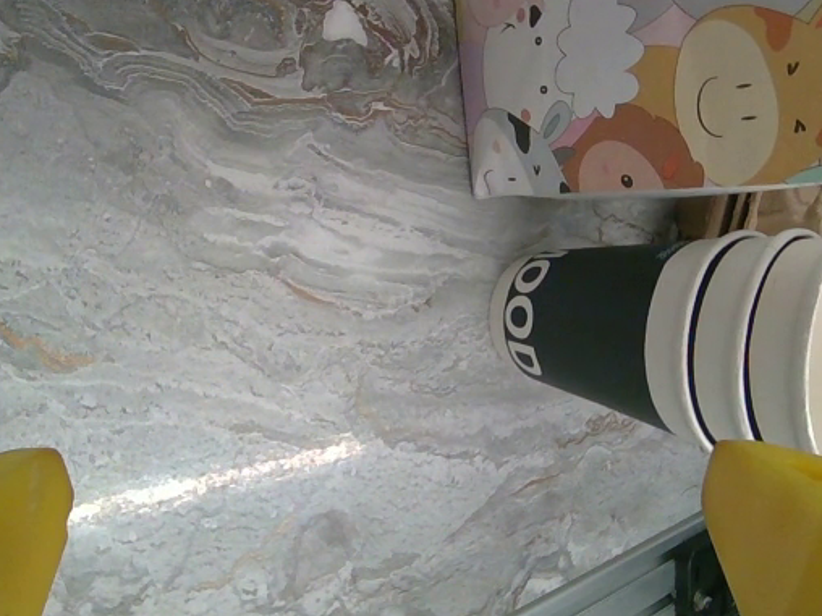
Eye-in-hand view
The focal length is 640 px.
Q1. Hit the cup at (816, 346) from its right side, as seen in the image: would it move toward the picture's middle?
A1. Yes

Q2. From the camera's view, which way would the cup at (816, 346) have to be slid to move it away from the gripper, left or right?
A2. Right

